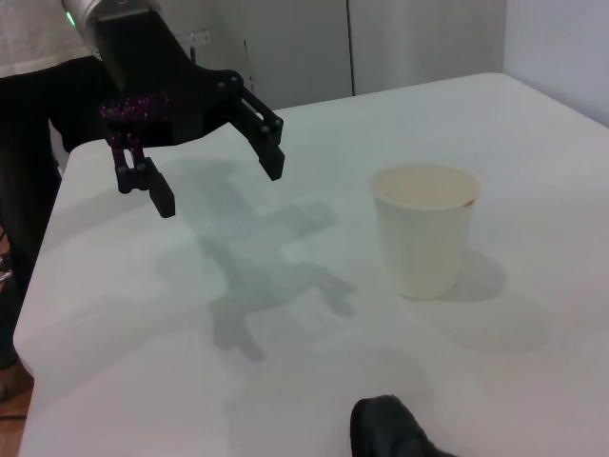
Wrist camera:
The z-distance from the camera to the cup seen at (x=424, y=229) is 38.5 centimeters.
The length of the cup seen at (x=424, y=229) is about 10.1 centimeters.
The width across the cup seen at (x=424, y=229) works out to 6.1 centimeters.
